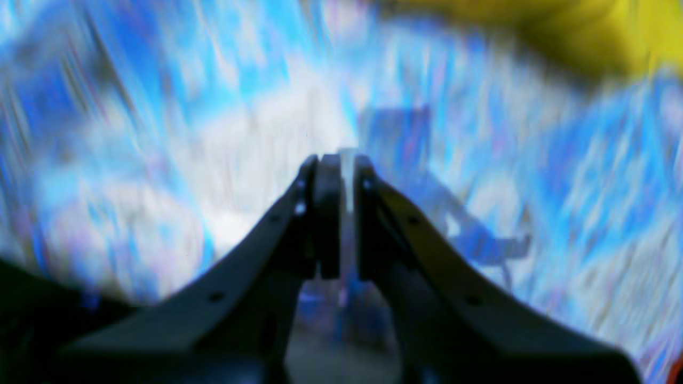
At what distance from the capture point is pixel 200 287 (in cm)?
5.9

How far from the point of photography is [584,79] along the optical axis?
177mm

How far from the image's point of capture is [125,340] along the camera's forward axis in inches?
1.74

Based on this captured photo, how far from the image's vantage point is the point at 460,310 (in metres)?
0.05

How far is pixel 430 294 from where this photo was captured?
6.1 cm

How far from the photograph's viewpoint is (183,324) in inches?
1.90

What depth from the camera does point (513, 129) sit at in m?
0.18

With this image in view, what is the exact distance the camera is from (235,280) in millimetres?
61
